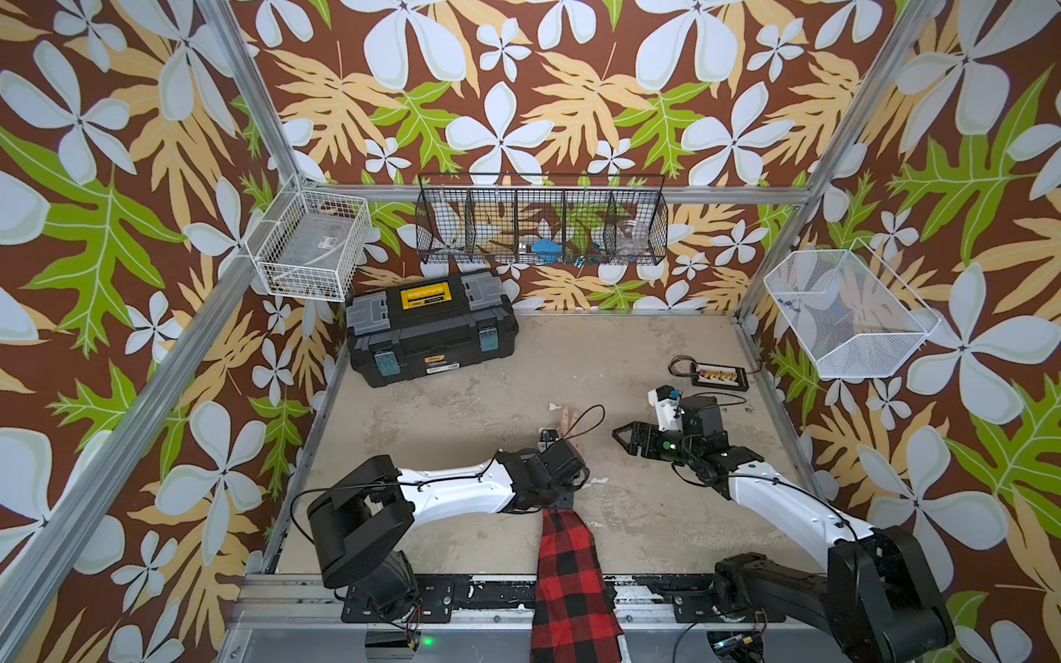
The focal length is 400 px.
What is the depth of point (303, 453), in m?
0.996
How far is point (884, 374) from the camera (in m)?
0.741
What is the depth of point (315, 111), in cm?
82.8
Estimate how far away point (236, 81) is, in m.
0.759
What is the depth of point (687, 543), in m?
0.827
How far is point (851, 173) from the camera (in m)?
0.858
